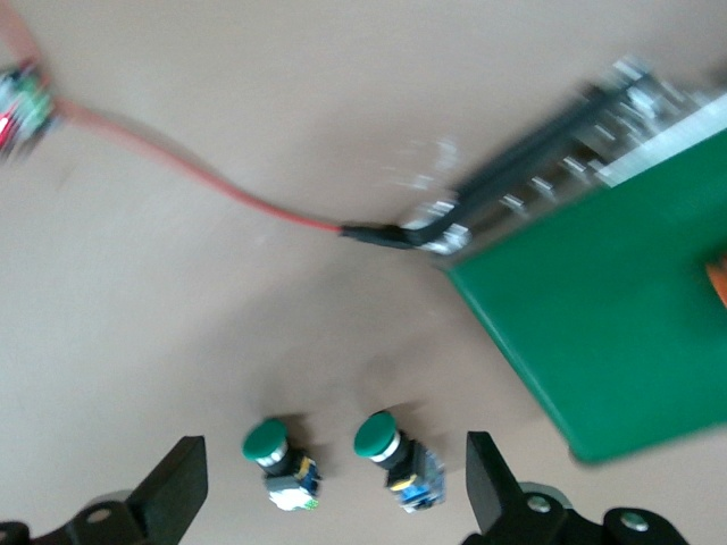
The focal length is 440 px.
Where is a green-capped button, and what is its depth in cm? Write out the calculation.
Pixel: (375, 436)
Endpoints: (356, 454), (392, 418)
Apparent size = sqrt((392 - 356)**2 + (454 - 418)**2) = 51 px
Physical size ~ 3.8 cm
Depth = focal length * physical size / apparent size = 440 * 3.8 / 51 = 32.8 cm
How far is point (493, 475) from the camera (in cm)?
12.0
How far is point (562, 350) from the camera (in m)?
0.221
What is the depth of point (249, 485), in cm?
41.9
